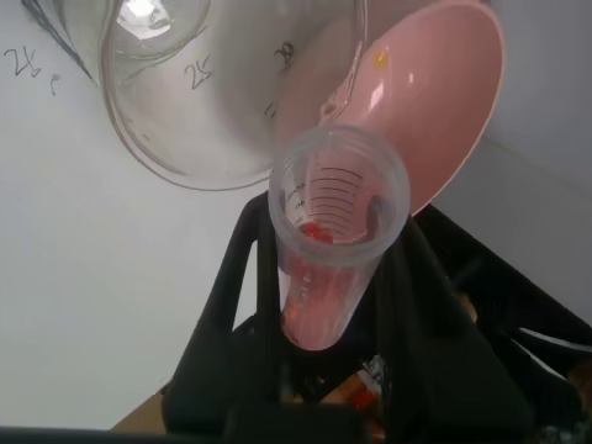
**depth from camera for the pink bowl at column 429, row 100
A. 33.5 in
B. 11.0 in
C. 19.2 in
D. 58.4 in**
B. 11.0 in

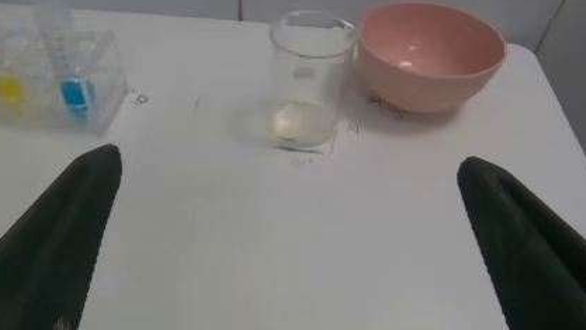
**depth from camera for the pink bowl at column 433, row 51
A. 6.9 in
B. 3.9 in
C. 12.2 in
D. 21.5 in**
D. 21.5 in

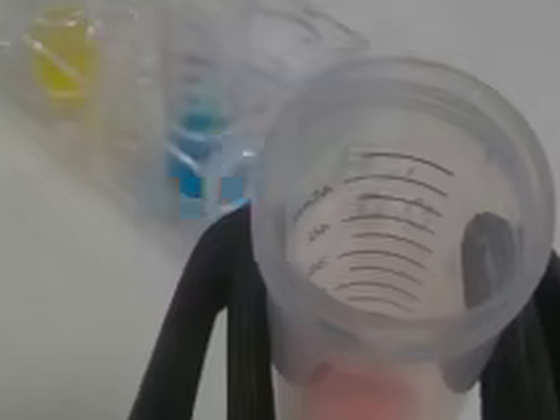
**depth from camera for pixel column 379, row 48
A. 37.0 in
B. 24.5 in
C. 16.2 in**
C. 16.2 in

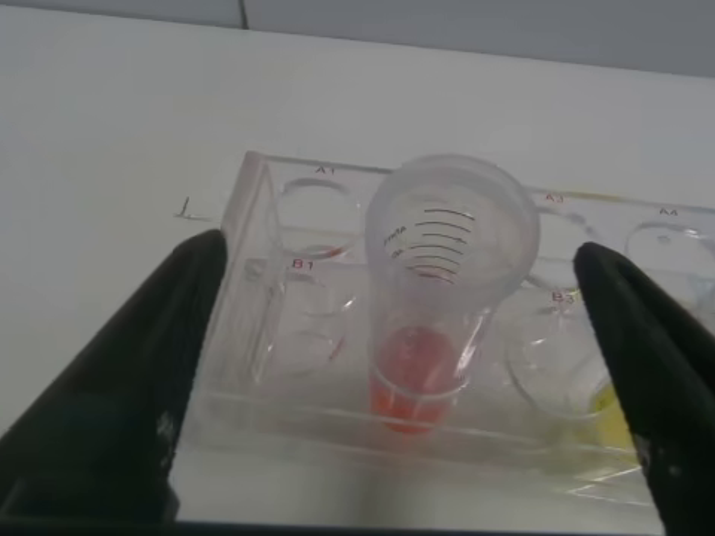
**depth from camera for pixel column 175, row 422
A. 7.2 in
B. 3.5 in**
B. 3.5 in

